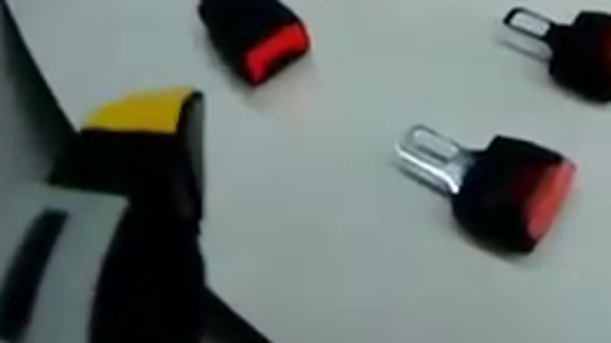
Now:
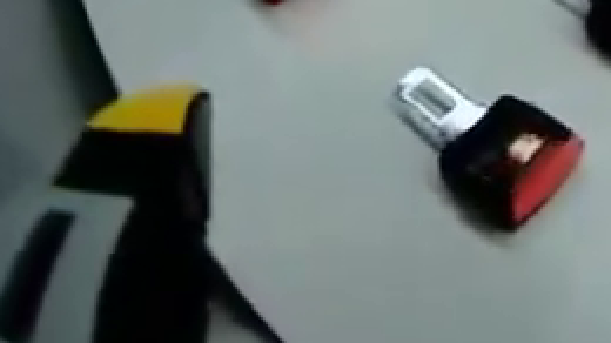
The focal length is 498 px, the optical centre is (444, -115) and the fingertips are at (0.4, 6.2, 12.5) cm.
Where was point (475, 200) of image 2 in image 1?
[486, 232]
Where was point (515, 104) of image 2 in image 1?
[509, 142]
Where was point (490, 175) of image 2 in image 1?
[504, 205]
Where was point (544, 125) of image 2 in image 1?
[539, 156]
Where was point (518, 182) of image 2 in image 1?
[527, 208]
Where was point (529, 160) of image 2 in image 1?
[534, 188]
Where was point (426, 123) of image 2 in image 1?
[428, 174]
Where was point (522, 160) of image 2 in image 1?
[528, 189]
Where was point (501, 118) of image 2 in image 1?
[499, 156]
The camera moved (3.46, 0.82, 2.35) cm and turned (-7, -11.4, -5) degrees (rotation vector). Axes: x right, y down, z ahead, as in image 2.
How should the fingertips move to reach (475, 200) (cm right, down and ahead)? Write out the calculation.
In image 1: (486, 232)
Lens distortion: large, but it has little effect on this depth
Without the rotation = (486, 232) rotated by (7, 11.4, 5) degrees = (555, 163)
Shift in x = 555 - 475 = 80 px
Pixels from centre = 555 - 444 = 111 px
Depth = (focal length × move right - pixels from centre × move ahead) / shift = (498 × 3.46 - 111 × 2.35) / 80 = (1723.08 - 260.85) / 80 = 1462.23 / 80 = 18.3 cm
Right of the camera ≈ 1.4 cm
Down from the camera ≈ 13.6 cm
Offset = (right, down, depth) - fingertips = (1.4, 13.6, 18.3) - (0.4, 6.2, 12.5) = (1.0, 7.4, 5.8) cm
Would the fingertips close on that exact spot? no
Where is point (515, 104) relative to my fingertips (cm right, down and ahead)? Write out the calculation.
In image 1: (509, 142)
Lens distortion: large, but it has little effect on this depth
Without the rotation = (509, 142) rotated by (7, 11.4, 5) degrees = (587, 87)
Shift in x = 587 - 515 = 72 px
Pixels from centre = 587 - 444 = 143 px
Depth = (focal length × move right - pixels from centre × move ahead) / shift = (498 × 3.46 - 143 × 2.35) / 72 = (1723.08 - 336.05) / 72 = 1387.03 / 72 = 19.3 cm
Right of the camera ≈ 3.0 cm
Down from the camera ≈ 9.1 cm
Offset = (right, down, depth) - fingertips = (3.0, 9.1, 19.3) - (0.4, 6.2, 12.5) = (2.6, 2.9, 6.8) cm
Would the fingertips close on that exact spot? no
